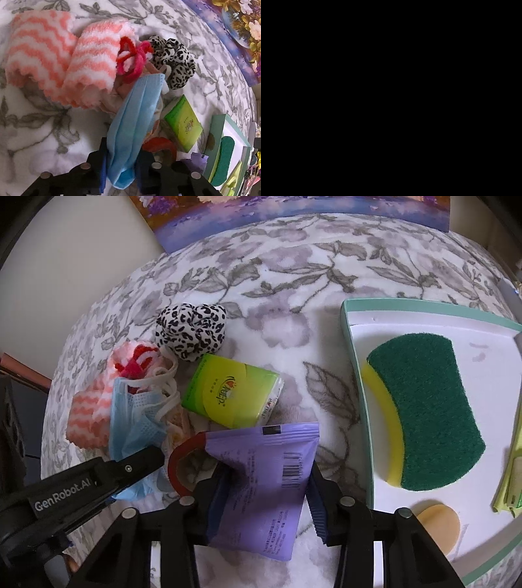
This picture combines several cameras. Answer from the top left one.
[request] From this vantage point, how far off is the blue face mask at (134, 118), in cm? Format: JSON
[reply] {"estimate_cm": 9.0}
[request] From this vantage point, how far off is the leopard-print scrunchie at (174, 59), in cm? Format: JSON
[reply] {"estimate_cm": 13.3}
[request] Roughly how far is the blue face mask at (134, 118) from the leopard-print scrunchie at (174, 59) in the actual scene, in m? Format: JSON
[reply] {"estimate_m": 0.093}
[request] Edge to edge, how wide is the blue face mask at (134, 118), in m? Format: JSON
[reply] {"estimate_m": 0.026}
